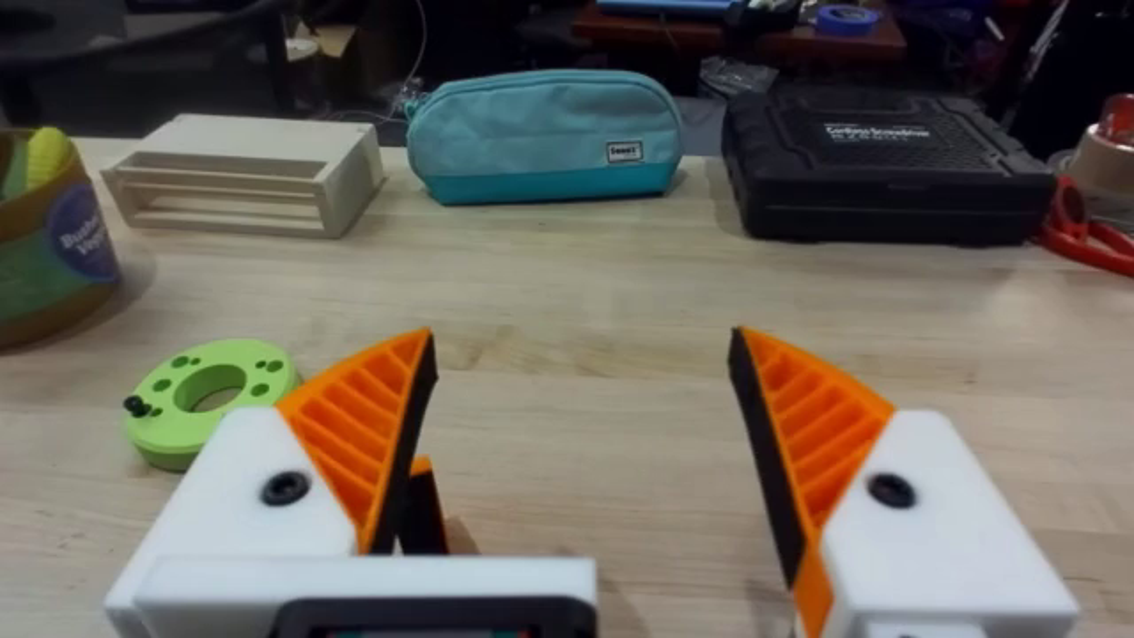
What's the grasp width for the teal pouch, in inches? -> ~4.2 inches.
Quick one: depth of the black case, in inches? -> ~19.4 inches.
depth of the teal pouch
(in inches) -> ~21.4 inches.
